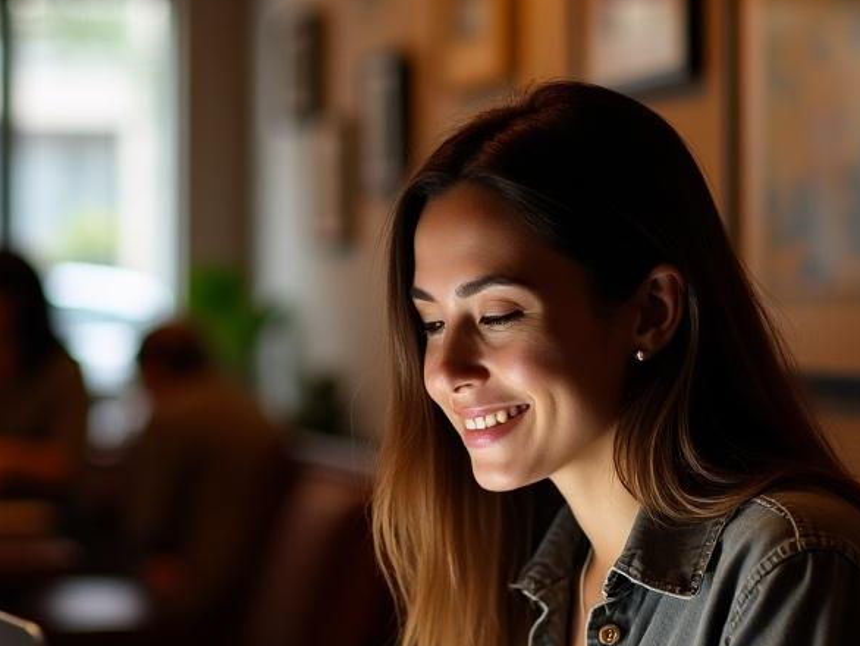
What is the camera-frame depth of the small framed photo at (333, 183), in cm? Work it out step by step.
Edges: (334, 115), (334, 251)
True span across the view: about 40.3 cm
Span in the image = 251 - 115 = 136 px
Focal length: about 1990 px
Depth = focal length * true span / span in the image = 1990 * 40.3 / 136 = 589.7 cm
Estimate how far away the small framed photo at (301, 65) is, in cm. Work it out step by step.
Edges: (305, 7), (304, 125)
True span across the view: about 37.0 cm
Span in the image = sqrt((305 - 304)^2 + (125 - 7)^2) = 118 px
Depth = focal length * true span / span in the image = 1990 * 37.0 / 118 = 624.0 cm
